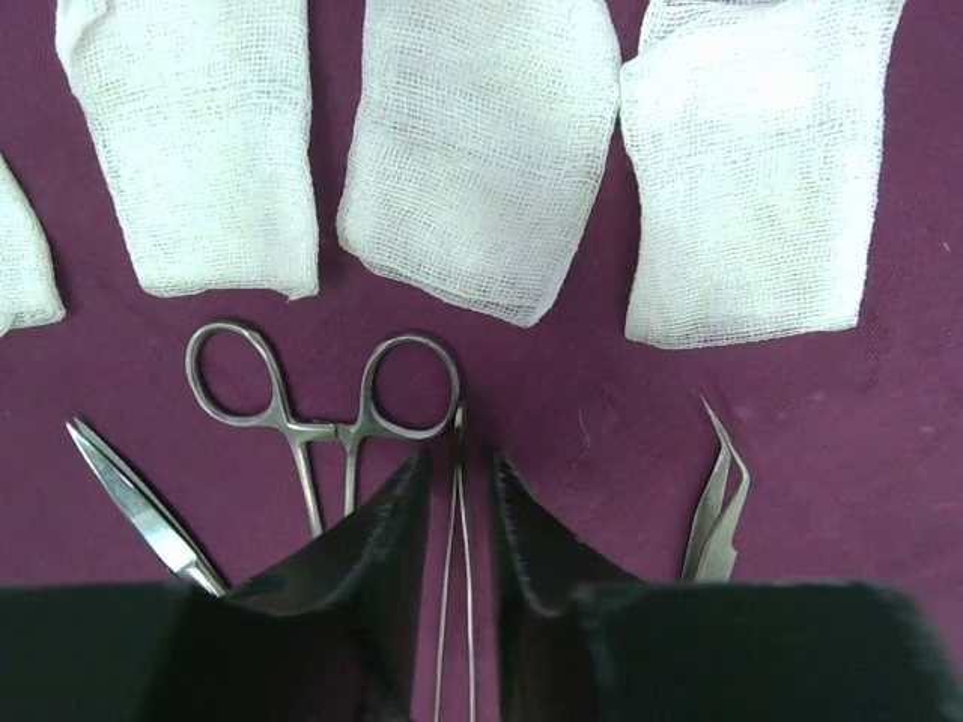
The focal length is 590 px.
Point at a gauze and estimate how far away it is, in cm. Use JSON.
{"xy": [754, 97], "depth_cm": 11.1}
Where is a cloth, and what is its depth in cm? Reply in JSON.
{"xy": [191, 89], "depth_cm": 11.6}
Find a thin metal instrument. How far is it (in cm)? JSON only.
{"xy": [131, 495], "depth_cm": 16.0}
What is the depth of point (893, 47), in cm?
10.8
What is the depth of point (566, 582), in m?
0.073
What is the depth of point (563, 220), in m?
0.121
